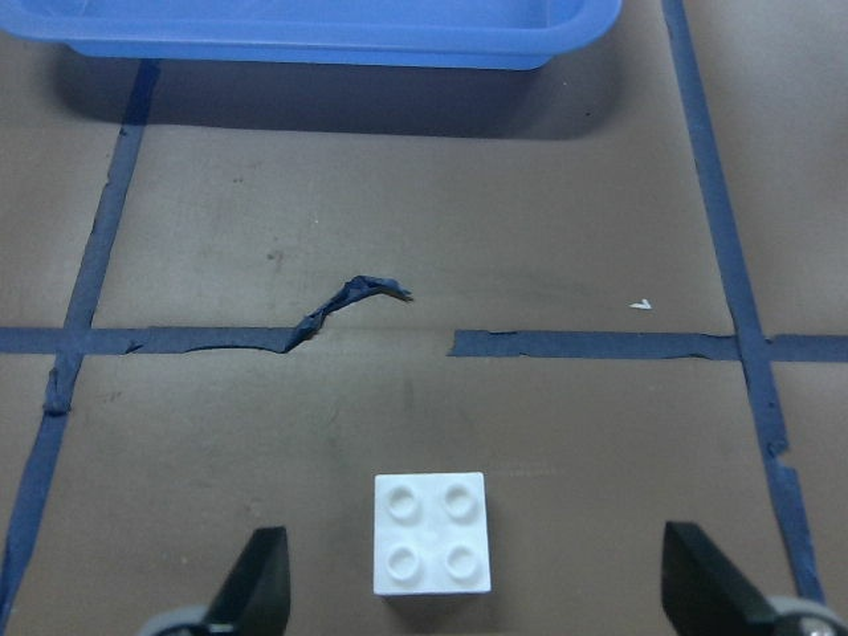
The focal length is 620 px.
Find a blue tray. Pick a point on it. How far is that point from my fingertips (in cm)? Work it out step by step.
Where the fingertips would meet: pixel (472, 539), depth ≈ 16.0 cm
Blue tray: pixel (475, 33), depth ≈ 23.5 cm
Forward = object depth − fingertip depth = 23.5 − 16.0 = 7.5 cm
Right of the fingertips ≈ 0.7 cm
Down from the fingertips ≈ -16.6 cm
Straight-line distance = √(forward² + right² + down²) = √(7.5² + 0.7² + (-16.6)²) = 18.2 cm
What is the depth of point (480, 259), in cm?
23.2
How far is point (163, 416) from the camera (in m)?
0.208
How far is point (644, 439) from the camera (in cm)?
20.3
